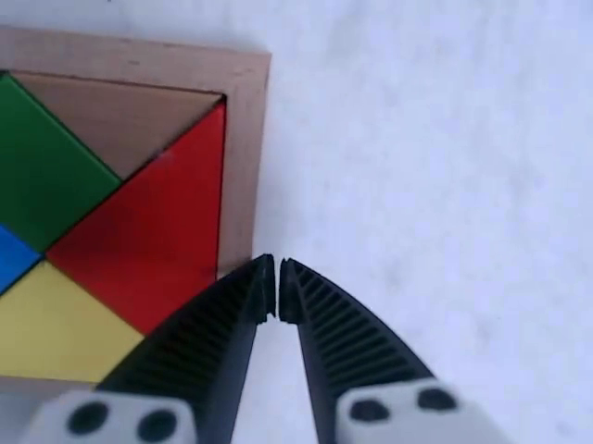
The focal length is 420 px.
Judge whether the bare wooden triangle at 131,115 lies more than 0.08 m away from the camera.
Yes

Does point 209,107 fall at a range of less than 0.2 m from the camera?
Yes

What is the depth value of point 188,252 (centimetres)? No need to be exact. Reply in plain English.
In camera coordinates, point 188,252 has a depth of 14 cm.

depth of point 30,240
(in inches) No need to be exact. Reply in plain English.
The depth of point 30,240 is 6 in.

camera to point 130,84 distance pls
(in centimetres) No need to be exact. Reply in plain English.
Point 130,84 sits 12 cm from the camera.

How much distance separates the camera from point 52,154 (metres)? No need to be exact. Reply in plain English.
Point 52,154 sits 0.13 m from the camera.

